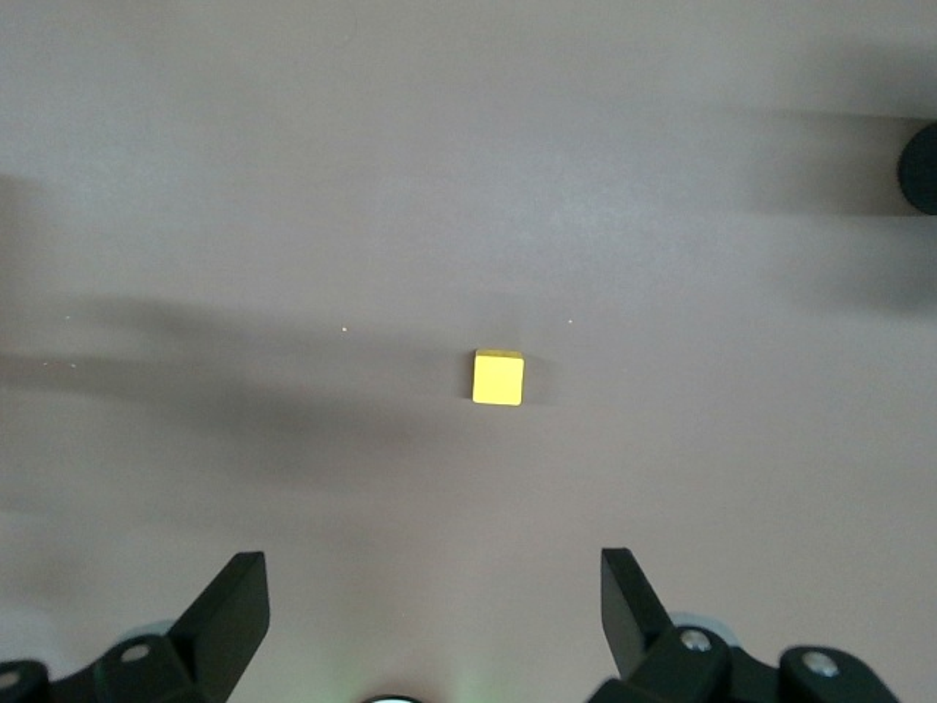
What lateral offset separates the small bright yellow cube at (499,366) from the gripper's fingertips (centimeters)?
4.3 right

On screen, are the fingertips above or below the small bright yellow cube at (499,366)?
below

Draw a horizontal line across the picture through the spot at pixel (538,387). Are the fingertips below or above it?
below

